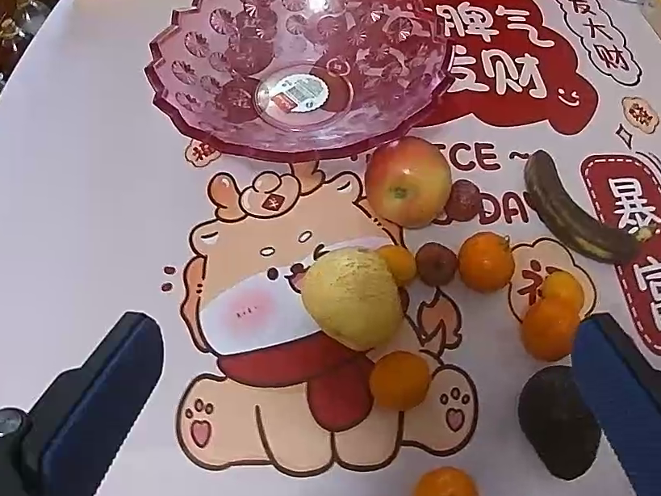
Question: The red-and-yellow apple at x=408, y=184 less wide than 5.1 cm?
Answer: No

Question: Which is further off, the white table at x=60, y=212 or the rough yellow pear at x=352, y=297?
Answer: white table

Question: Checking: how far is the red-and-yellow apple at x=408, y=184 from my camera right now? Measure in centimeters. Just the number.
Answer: 36.8

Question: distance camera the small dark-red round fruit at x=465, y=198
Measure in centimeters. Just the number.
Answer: 39.4

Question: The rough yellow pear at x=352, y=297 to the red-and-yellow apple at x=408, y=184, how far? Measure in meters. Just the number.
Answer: 0.110

